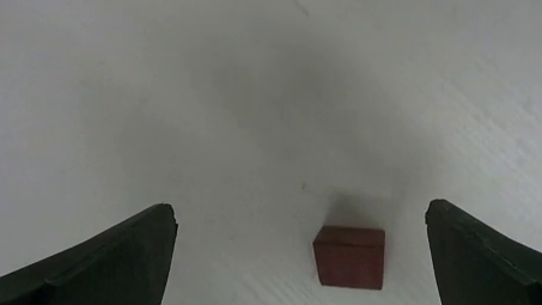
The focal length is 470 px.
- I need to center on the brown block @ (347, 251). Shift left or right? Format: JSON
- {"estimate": "right"}
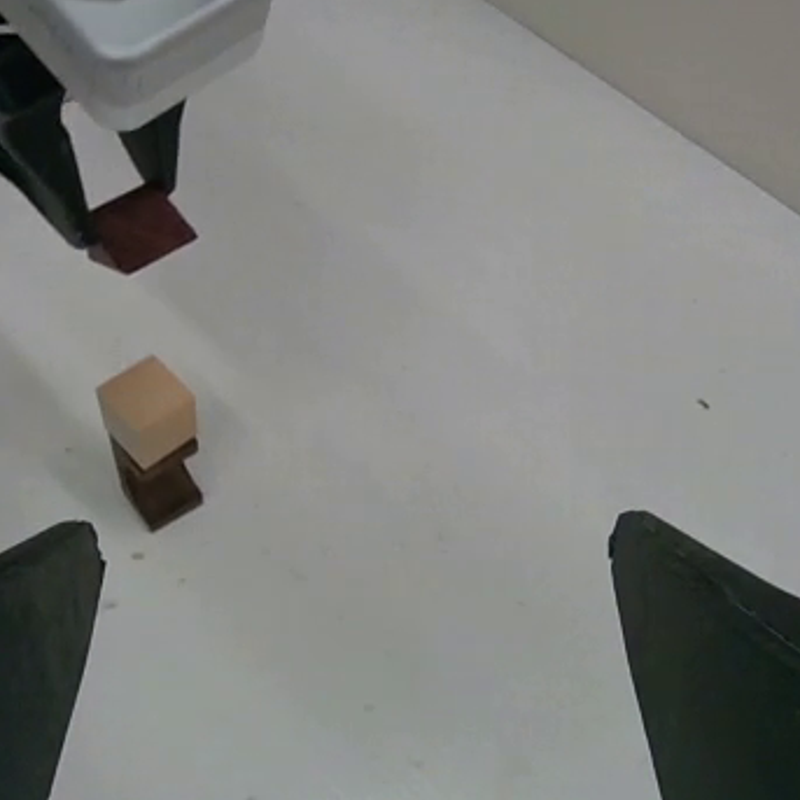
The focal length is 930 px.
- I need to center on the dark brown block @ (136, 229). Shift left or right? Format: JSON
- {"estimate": "left"}
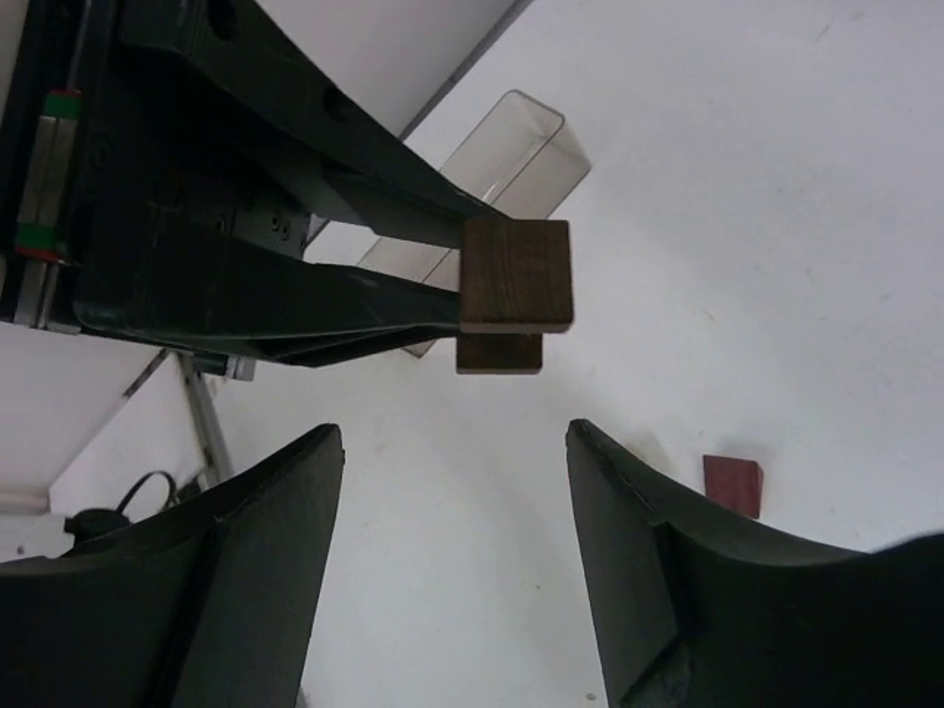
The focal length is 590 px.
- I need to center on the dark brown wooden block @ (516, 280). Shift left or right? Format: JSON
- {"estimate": "right"}
